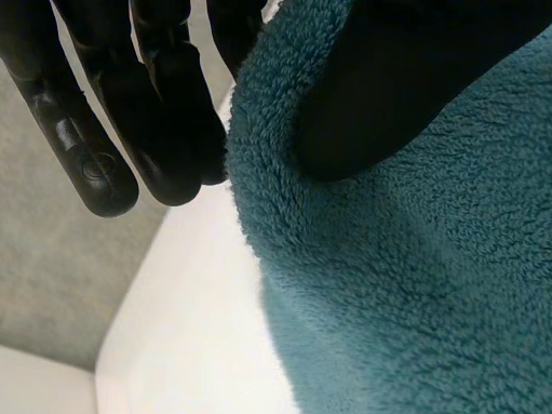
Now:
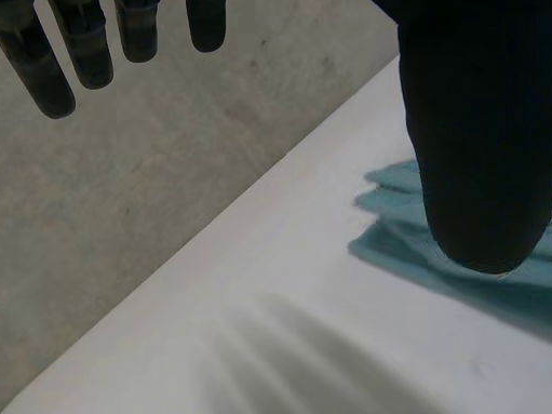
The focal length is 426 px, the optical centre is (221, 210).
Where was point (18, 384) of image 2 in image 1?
[104, 322]
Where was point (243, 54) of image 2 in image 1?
out of view
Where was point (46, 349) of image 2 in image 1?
[116, 280]
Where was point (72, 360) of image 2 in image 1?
[148, 279]
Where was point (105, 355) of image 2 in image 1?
[180, 260]
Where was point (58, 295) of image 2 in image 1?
[104, 223]
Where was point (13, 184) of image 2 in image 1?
[2, 122]
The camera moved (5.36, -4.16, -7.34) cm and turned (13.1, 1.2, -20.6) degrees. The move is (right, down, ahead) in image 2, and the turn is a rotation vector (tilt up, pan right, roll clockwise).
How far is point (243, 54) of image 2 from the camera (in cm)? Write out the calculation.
Same point in image 1: out of view, so can't triangulate
Depth: about 68.5 cm
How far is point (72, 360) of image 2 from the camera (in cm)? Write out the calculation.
Same point in image 1: (148, 279)
Lens distortion: small
With the camera's turn undone = (148, 279) rotated by (-13.1, -1.2, 20.6) degrees = (95, 348)
Disparity in x = 95 - 72 = 23 px
Pixels from centre = 95 - 221 = -126 px
Depth = (focal length * move right - pixels from centre * move ahead) / disparity = (426 * 5.36 - (-126) * (-7.34)) / 23 = (2283.36 - 924.84) / 23 = 1358.52 / 23 = 59.1 cm
